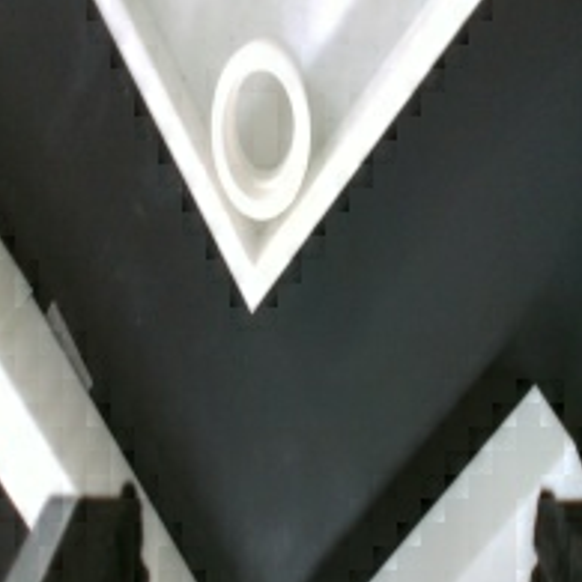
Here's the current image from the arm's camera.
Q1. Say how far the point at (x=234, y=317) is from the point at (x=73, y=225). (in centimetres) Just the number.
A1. 6.7

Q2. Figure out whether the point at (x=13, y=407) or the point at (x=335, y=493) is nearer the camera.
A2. point at (x=13, y=407)

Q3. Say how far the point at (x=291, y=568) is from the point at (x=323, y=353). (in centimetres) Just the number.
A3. 6.1

